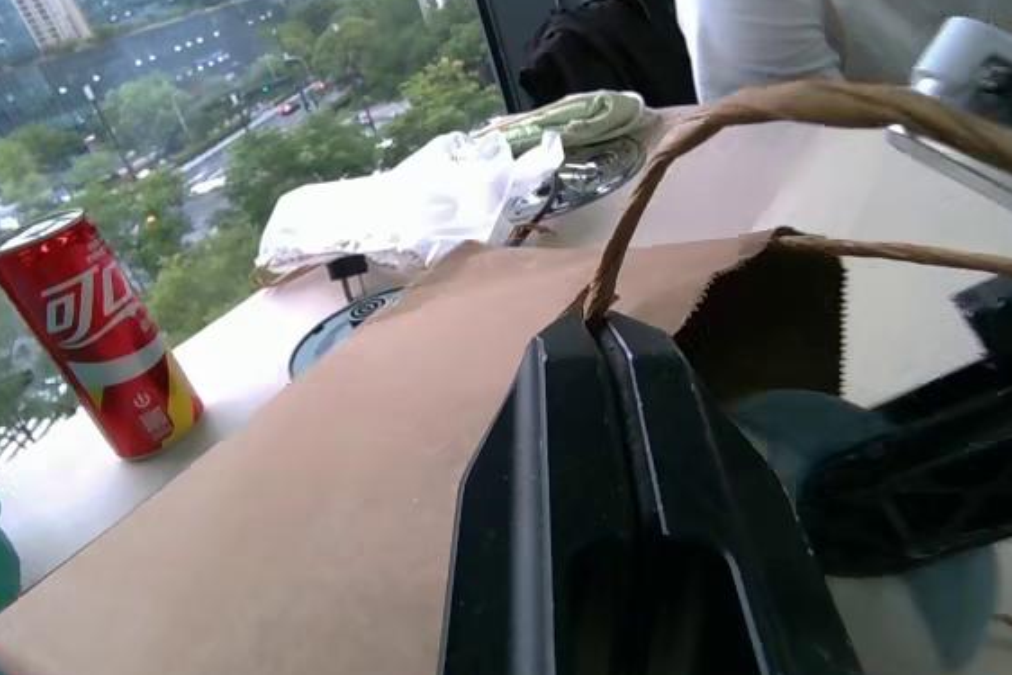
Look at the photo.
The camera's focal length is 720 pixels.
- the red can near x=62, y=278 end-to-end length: 6.1in
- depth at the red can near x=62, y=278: 15.6in
